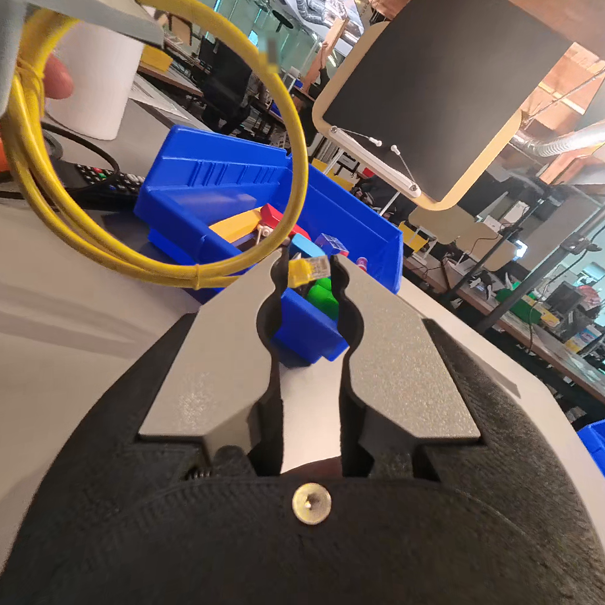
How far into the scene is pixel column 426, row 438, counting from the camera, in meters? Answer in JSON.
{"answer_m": 0.065}
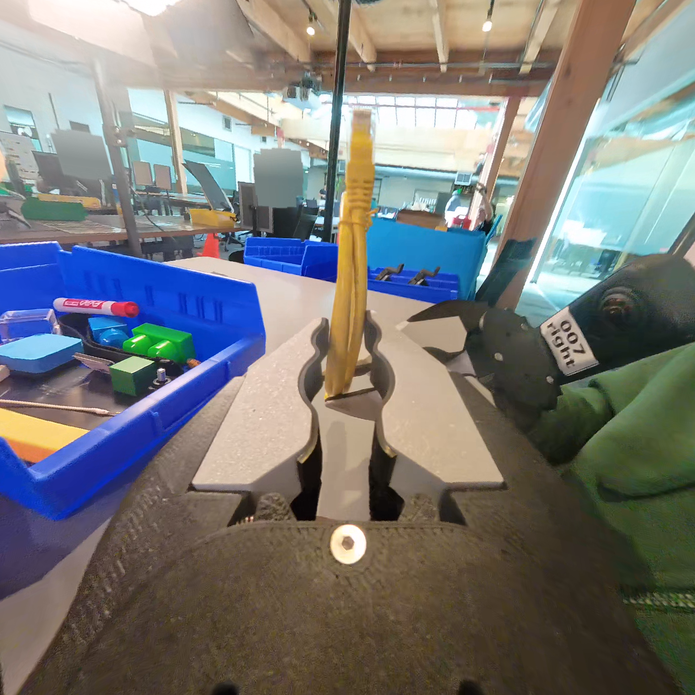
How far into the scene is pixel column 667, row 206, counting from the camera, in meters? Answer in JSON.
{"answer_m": 2.826}
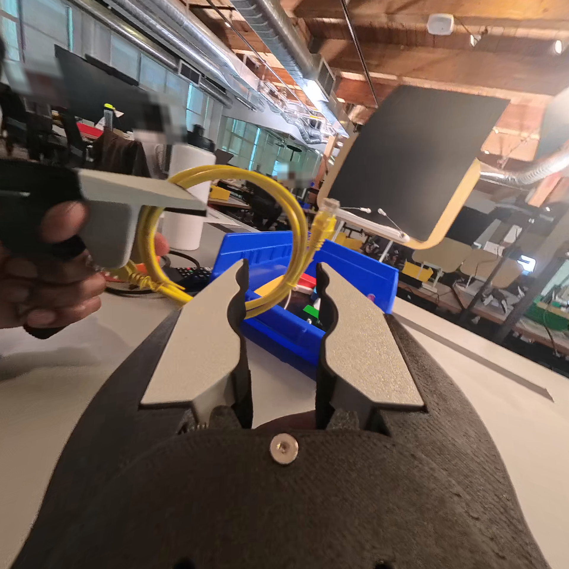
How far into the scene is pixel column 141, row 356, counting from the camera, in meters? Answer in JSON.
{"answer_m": 0.074}
